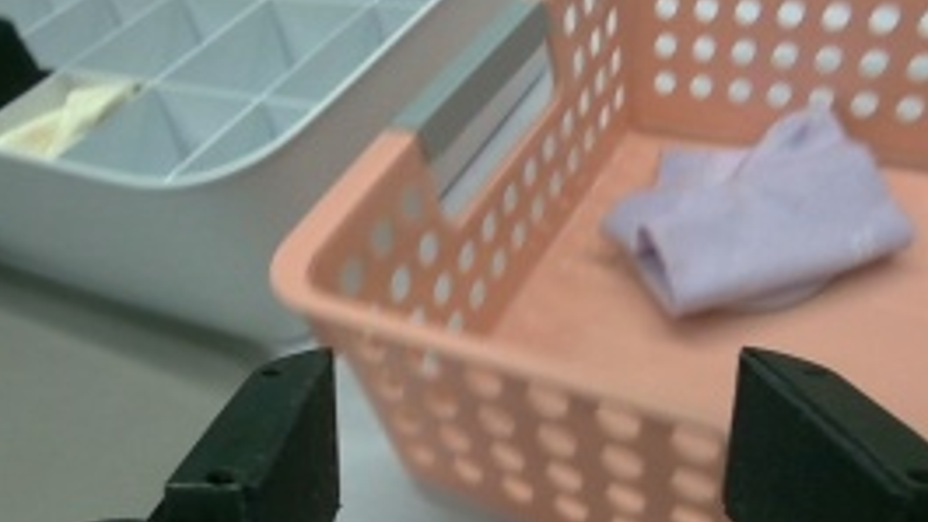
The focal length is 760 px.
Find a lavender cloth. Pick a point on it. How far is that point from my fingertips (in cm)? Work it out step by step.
Where the fingertips would meet: pixel (530, 412), depth ≈ 11.2 cm
Lavender cloth: pixel (754, 222), depth ≈ 24.2 cm
Ahead = object depth - fingertip depth = 24.2 - 11.2 = 13.0 cm
Right of the fingertips ≈ 8.2 cm
Down from the fingertips ≈ -5.1 cm
Total distance = sqrt(ahead^2 + right^2 + down^2) = sqrt(13.0^2 + 8.2^2 + (-5.1)^2) = 16.2 cm
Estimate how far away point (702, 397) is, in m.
0.227
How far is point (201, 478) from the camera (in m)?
0.072
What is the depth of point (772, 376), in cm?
9.4
